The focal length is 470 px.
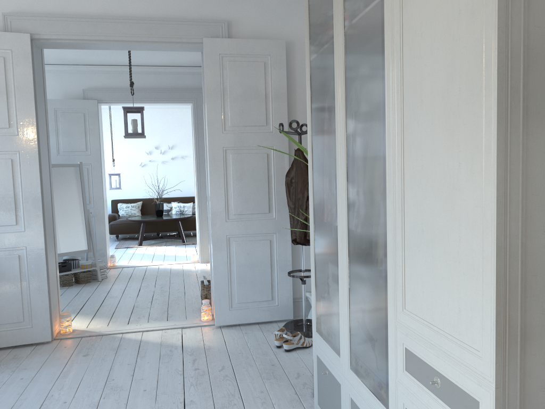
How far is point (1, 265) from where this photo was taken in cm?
351

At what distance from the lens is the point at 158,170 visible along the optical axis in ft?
34.8

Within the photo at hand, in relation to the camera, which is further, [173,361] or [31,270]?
[31,270]

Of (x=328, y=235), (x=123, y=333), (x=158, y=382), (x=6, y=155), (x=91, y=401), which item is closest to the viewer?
(x=91, y=401)

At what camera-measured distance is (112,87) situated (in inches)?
258

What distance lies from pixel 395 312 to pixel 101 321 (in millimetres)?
3396

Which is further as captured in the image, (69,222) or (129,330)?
(69,222)

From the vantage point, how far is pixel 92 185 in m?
6.48

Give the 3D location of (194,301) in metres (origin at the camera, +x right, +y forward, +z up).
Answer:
(-0.79, 4.78, -0.90)

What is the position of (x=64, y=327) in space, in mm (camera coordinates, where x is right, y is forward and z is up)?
(-1688, 3824, -924)

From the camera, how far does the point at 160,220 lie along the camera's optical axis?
879 cm

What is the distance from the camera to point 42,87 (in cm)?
377

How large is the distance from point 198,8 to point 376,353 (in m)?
3.00

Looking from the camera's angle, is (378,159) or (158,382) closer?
(158,382)

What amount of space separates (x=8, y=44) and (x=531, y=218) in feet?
12.1

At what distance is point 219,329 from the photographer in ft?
12.8

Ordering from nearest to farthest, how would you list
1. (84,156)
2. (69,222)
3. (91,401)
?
(91,401)
(69,222)
(84,156)

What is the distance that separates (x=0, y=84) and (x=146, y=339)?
2182 millimetres

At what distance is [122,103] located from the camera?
6.58 m

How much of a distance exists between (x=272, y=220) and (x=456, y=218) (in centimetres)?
283

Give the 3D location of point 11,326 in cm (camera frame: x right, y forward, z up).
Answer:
(-197, 357, -85)

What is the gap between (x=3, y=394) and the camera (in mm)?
2812

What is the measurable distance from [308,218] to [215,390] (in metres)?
1.41
